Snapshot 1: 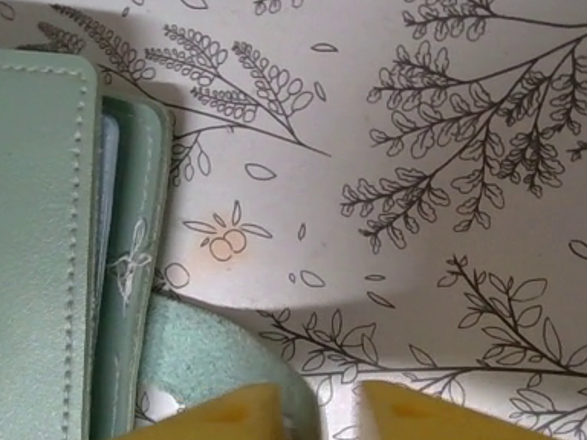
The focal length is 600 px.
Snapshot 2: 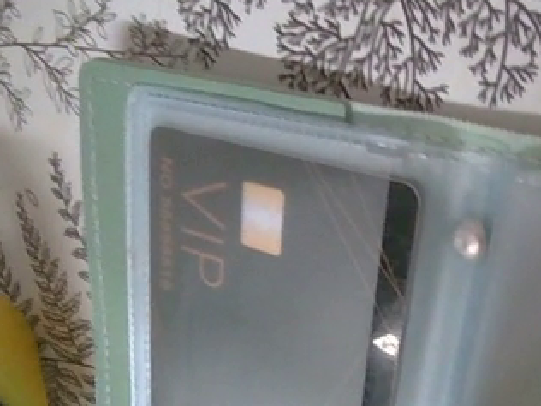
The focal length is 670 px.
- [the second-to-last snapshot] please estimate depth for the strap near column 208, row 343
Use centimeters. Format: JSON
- {"estimate_cm": 12.8}
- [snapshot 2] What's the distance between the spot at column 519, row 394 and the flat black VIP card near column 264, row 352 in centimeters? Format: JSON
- {"estimate_cm": 5.0}
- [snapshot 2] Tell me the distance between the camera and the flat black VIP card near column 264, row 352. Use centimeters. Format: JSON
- {"estimate_cm": 12.4}
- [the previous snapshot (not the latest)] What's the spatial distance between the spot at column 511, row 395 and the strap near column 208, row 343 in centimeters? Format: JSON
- {"estimate_cm": 6.1}
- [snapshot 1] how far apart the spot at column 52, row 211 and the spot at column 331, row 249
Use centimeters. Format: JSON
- {"estimate_cm": 5.4}
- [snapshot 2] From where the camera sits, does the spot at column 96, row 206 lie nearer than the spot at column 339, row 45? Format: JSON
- {"estimate": false}
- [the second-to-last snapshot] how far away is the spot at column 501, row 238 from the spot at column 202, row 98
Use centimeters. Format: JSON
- {"estimate_cm": 6.4}
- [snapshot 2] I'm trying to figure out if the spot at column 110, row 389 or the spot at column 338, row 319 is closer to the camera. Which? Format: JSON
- {"estimate": "spot at column 338, row 319"}
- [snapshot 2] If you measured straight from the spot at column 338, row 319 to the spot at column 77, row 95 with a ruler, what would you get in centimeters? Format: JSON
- {"estimate_cm": 7.9}
